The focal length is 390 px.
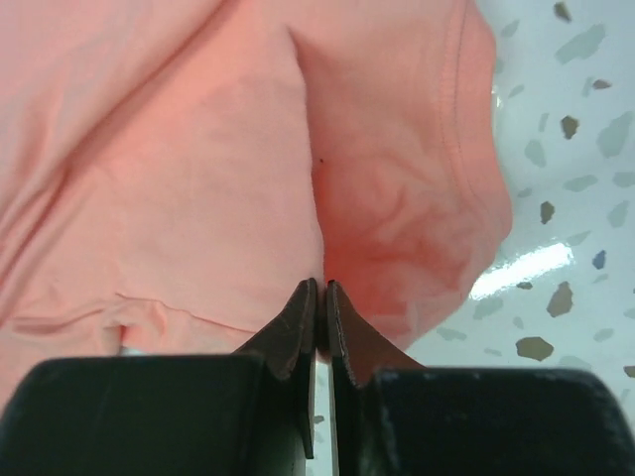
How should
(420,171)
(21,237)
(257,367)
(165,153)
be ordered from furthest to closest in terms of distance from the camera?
(21,237) > (165,153) > (420,171) > (257,367)

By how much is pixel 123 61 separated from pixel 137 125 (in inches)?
1.44

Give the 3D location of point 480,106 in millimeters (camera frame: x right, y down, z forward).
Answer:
(84, -75, 210)

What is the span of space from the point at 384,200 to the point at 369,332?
0.442 ft

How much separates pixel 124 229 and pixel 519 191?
0.249 m

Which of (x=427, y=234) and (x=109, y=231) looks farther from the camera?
(x=109, y=231)

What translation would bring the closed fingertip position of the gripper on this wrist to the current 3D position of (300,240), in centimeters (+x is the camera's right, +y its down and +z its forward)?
(-1.3, -2.0, 6.8)

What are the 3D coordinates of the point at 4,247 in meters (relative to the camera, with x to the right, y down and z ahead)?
(-0.222, 0.002, 0.267)

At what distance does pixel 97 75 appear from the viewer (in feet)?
0.762

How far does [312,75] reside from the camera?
213mm

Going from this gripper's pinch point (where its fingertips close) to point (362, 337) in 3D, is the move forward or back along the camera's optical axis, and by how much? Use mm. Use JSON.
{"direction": "back", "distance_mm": 59}

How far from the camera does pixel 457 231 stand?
220mm

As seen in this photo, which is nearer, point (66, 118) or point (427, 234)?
point (427, 234)

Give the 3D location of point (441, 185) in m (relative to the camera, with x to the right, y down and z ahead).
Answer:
(0.064, -0.032, 0.217)

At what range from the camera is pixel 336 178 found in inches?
8.71

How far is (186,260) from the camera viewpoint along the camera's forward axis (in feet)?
0.808

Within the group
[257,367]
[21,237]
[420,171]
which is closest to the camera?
[257,367]

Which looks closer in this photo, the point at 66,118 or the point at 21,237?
the point at 66,118

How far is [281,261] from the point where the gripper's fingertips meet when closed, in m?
0.078

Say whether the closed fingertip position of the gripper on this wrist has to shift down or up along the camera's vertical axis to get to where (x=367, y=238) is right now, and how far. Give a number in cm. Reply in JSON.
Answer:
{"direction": "up", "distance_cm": 2.1}

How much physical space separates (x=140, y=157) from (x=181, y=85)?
52mm

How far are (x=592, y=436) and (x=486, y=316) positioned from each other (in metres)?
0.231

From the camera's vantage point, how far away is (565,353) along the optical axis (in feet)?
0.778

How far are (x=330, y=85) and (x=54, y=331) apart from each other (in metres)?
0.259

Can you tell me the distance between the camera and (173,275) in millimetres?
251

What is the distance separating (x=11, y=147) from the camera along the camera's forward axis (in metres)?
0.249

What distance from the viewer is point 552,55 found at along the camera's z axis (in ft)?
0.697
